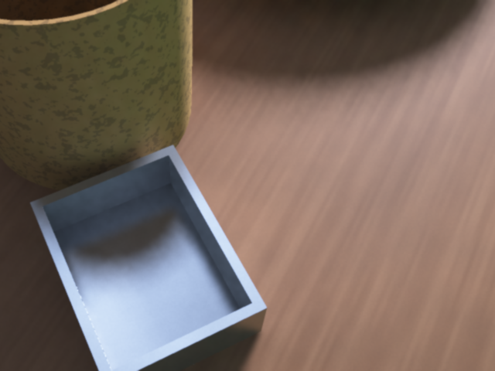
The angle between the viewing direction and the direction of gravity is 31 deg.
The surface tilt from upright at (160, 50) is 0 deg.
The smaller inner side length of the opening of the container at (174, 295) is 2.3 inches.
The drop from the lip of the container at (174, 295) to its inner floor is 0.9 inches.
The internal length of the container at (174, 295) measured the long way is 3.0 inches.
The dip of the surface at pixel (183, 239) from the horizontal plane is 0 deg.
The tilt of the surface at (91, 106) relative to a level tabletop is 90 deg.
